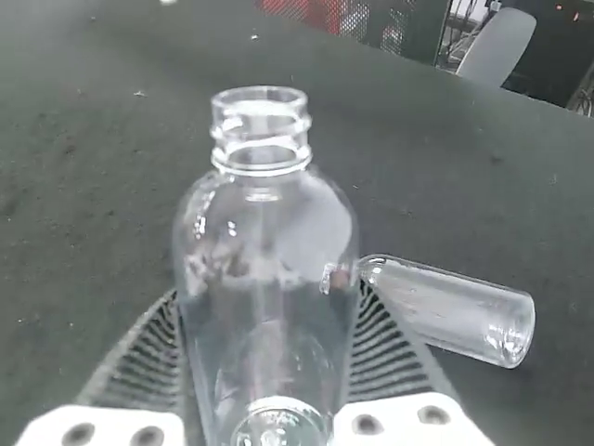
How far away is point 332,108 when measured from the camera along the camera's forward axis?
378 millimetres

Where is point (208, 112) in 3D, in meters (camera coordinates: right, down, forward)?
(-0.076, -0.094, 0.377)

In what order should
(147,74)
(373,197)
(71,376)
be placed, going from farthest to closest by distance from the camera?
(147,74) > (373,197) > (71,376)

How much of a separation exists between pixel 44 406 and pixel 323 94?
317 mm

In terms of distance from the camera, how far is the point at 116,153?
345mm

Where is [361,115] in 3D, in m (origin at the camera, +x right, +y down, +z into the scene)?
(0.061, -0.090, 0.371)

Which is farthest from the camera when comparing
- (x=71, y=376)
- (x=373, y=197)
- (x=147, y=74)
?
(x=147, y=74)

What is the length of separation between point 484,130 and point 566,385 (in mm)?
210

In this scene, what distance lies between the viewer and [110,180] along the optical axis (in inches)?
12.87

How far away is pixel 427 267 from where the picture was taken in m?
0.274

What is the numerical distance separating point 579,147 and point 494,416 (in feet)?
0.793

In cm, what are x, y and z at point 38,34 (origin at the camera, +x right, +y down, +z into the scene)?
(-28.3, -20.3, 46.8)

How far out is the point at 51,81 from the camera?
413mm

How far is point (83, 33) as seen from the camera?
0.469 metres

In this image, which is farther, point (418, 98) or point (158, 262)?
point (418, 98)

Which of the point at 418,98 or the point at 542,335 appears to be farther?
the point at 418,98

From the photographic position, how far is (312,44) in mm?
451

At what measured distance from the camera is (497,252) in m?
0.283

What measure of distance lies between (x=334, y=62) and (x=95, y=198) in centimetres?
26.2

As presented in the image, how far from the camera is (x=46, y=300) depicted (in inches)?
10.43

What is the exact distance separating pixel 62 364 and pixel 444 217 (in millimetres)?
260

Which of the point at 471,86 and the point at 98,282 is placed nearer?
the point at 98,282

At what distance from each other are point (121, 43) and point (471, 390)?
0.458 metres
